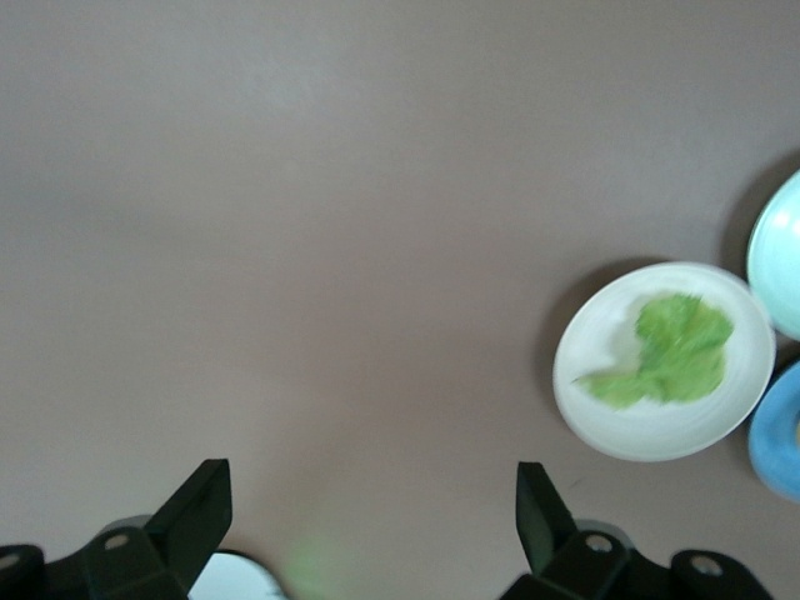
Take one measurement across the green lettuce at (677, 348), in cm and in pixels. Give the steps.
Physical size: about 14.0 cm
Edge pixels: (625, 407), (714, 309)
Apparent size = sqrt((714 - 625)^2 + (407 - 309)^2) = 132 px
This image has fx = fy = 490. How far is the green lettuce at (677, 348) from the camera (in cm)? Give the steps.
Depth = focal length * physical size / apparent size = 490 * 14.0 / 132 = 52.0 cm
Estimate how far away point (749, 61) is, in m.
0.451
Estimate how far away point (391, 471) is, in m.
0.602
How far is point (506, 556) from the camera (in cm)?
62.9
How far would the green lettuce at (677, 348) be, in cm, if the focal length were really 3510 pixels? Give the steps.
Depth = focal length * physical size / apparent size = 3510 * 14.0 / 132 = 372.3 cm
